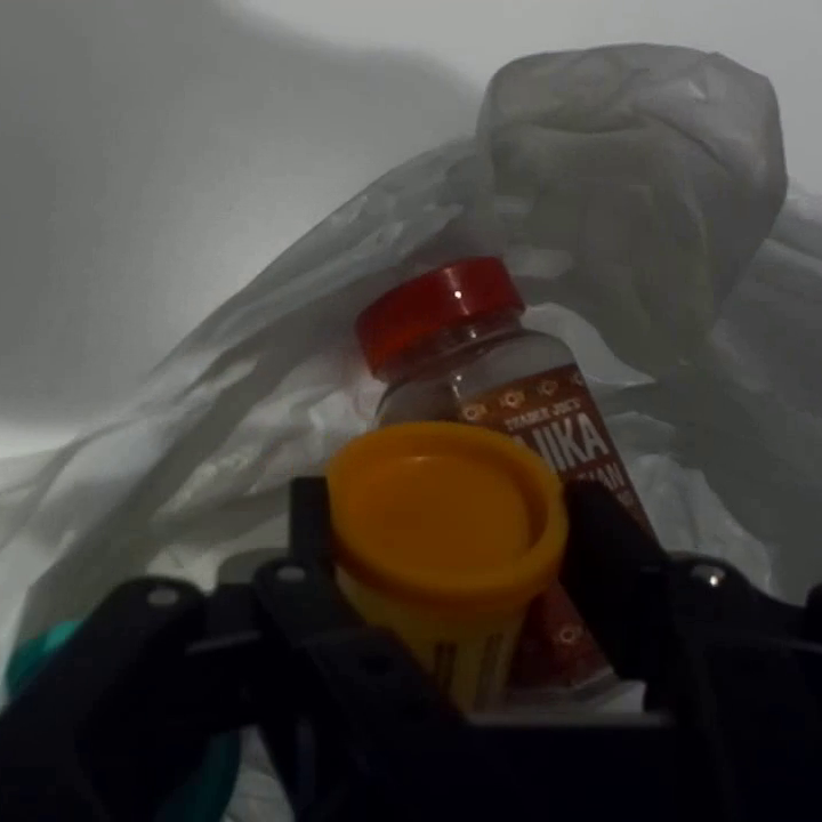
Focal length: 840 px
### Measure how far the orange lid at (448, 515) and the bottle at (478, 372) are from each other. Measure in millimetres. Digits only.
42

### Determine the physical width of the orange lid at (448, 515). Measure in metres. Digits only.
0.04

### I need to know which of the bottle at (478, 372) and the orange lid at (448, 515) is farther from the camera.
bottle

